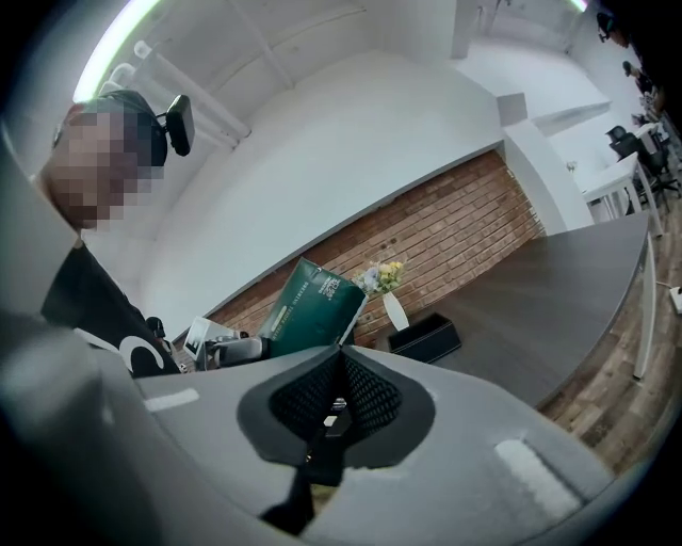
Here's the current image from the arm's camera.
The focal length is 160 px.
From the camera's point of view, which is nearer: the surface at (342, 171) or the surface at (262, 348)? Answer in a sentence.
Of the surface at (262, 348) and the surface at (342, 171), the one nearer the lens is the surface at (262, 348).
Estimate depth: the surface at (276, 272). A rough figure will do. Answer in a sentence.
The surface at (276, 272) appears at a camera distance of 1176 millimeters.
Tell me how far into the scene the surface at (297, 229) sits, measured from the camera. A rough figure will do. Answer in a sentence.
The photo places the surface at (297, 229) at a depth of 980 millimeters.
How far is the surface at (374, 330) from where the picture was taken? A rough figure will do. Answer in a sentence.
From the viewpoint of this photo, the surface at (374, 330) is 964 millimeters away.
Tell me how far it is between the surface at (374, 330) and the surface at (343, 289). A rough figure will do. Answer in a sentence.
The direct distance between the surface at (374, 330) and the surface at (343, 289) works out to 898 millimeters.
Which is the closer of the two, the surface at (257, 138) or the surface at (343, 289)? Answer in a sentence.
When the surface at (257, 138) and the surface at (343, 289) are compared by distance to the camera, the closer is the surface at (343, 289).
Compute the norm of the vector from the surface at (297, 229) to the surface at (257, 138). A rough figure will do. Answer in a sentence.
As the crow flies, the surface at (297, 229) to the surface at (257, 138) is 1117 millimeters.
So how far is the surface at (342, 171) from the surface at (276, 272)? A rough figure will do. Answer in a sentence.
The straight-line distance between the surface at (342, 171) and the surface at (276, 272) is 851 millimeters.
